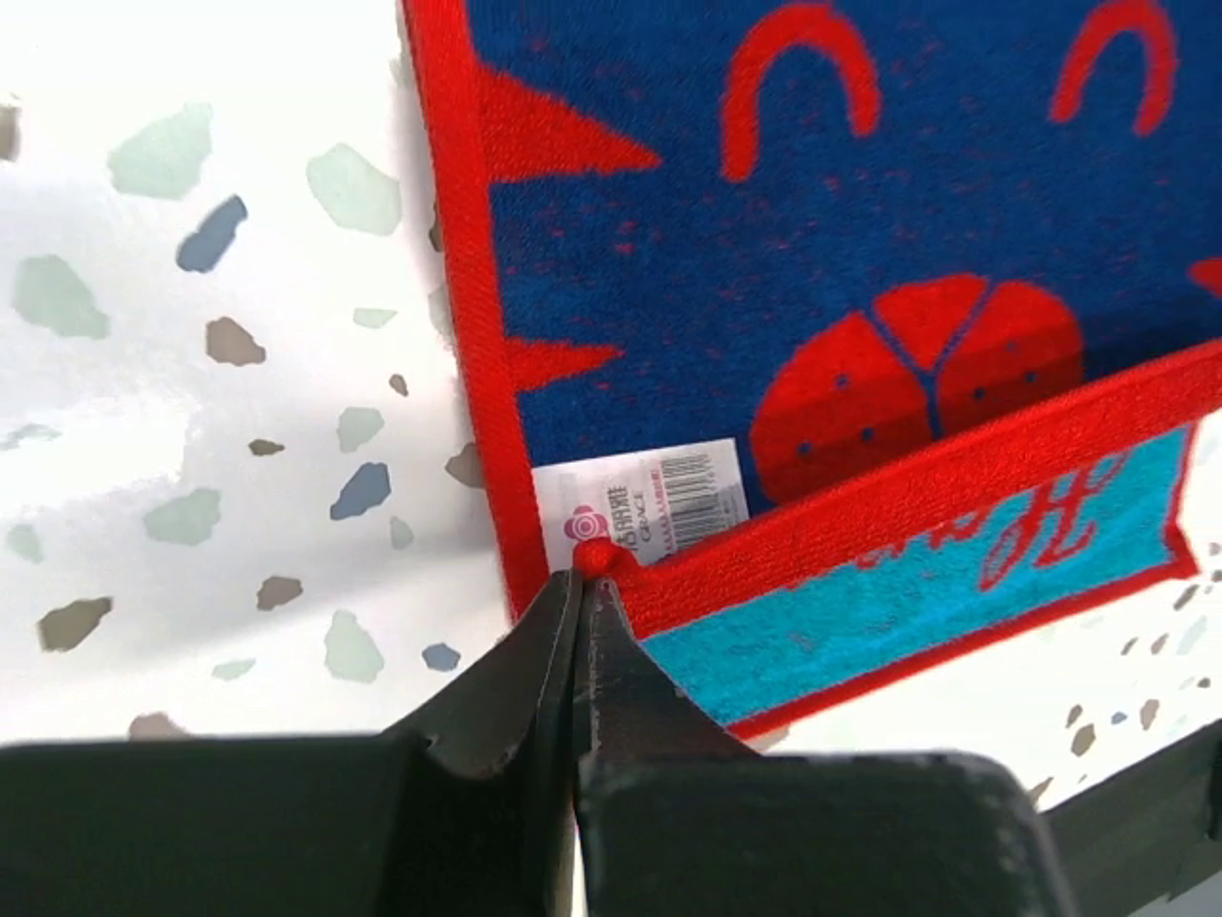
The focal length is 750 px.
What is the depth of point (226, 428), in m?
0.15
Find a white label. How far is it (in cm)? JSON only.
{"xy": [659, 501], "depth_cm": 18.6}
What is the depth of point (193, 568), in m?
0.15
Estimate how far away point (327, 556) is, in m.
0.17
